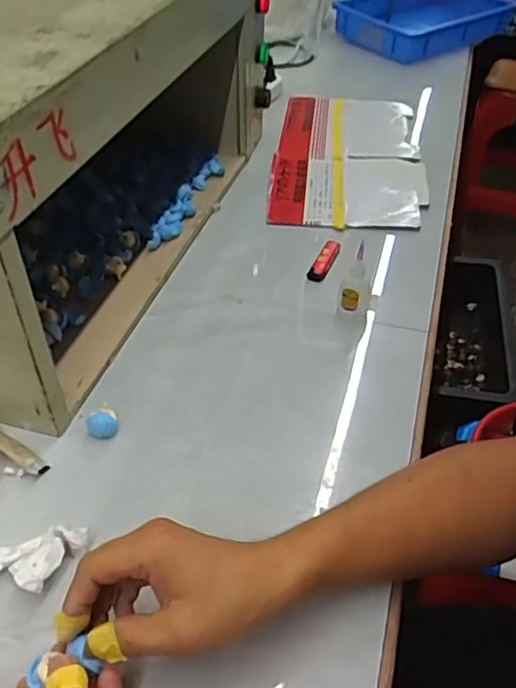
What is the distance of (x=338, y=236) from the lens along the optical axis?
808mm

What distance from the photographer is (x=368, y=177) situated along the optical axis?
35.70 inches

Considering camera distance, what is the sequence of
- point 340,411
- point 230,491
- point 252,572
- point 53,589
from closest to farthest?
point 252,572
point 53,589
point 230,491
point 340,411

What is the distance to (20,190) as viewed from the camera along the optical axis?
447 millimetres

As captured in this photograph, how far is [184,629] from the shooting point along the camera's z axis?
0.359m

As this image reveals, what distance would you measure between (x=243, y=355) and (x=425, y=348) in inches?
7.49

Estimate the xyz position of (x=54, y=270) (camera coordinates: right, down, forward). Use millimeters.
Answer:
(-228, -82, 696)

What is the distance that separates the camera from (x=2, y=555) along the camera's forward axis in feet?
1.539

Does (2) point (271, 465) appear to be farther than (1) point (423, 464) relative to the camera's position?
Yes

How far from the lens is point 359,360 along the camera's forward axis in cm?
63.0

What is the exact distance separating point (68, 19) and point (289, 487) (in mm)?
460

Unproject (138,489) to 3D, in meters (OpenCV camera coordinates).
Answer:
(-0.103, 0.125, 0.528)

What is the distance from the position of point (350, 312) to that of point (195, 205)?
0.926 feet

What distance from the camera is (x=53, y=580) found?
1.493 ft

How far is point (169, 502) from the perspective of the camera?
0.523m

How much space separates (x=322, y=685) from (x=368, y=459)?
0.653ft

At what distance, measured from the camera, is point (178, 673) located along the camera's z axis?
410 mm

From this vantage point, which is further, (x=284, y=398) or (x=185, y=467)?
(x=284, y=398)

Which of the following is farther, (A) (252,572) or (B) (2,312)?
(B) (2,312)

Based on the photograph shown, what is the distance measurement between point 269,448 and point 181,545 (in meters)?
0.198

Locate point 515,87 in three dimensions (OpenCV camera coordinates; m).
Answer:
(0.745, -0.743, 1.823)

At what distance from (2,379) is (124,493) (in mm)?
148

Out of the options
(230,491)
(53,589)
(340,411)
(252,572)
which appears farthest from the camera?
(340,411)
